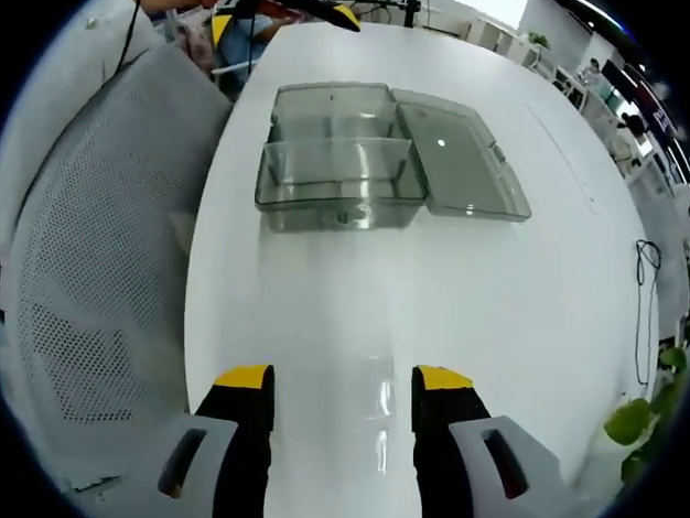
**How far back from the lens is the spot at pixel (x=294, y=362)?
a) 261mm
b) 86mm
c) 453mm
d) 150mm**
d

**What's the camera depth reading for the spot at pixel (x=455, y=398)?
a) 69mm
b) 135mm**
a

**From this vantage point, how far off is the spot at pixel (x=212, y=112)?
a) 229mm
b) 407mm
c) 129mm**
a

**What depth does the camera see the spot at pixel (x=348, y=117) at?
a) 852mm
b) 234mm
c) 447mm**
b

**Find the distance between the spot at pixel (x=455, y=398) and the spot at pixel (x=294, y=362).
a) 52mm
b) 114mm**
b

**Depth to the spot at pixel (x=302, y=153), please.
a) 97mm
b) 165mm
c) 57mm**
b

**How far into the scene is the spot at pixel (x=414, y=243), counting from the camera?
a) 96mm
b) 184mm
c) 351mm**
b

